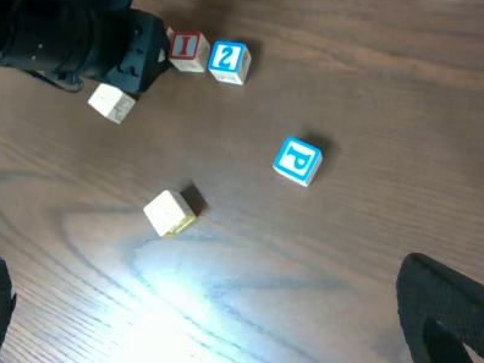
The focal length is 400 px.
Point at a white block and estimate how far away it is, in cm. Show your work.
Location: (170, 214)
Opposite edges: (156, 198), (181, 229)
Size in the image = sqrt((181 - 156)**2 + (229 - 198)**2) = 40 px
Real size ~ 3.6 cm
Depth = focal length * real size / size in the image = 400 * 3.6 / 40 = 36.0 cm
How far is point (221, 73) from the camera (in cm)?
37.2
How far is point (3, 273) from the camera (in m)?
0.094
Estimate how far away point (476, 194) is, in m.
0.301
